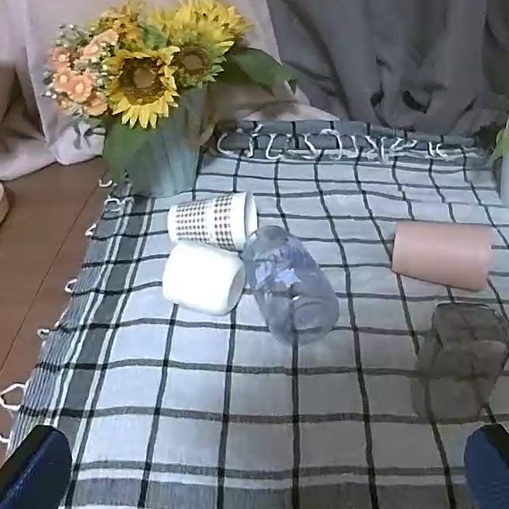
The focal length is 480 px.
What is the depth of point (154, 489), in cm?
34.6
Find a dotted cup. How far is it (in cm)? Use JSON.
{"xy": [213, 220], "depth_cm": 53.5}
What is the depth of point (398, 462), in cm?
36.3
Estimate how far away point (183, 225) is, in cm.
54.6
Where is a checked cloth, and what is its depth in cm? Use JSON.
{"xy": [313, 427], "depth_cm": 39.2}
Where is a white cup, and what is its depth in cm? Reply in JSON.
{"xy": [203, 278], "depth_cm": 46.0}
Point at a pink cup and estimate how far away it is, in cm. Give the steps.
Location: (442, 256)
Edges: (438, 285), (447, 223)
Size in the image = √((447 − 438)² + (285 − 223)²) = 63 px
Real size ≈ 6.9 cm
Distance = focal length × real size / size in the image = 480 × 6.9 / 63 = 52.6 cm
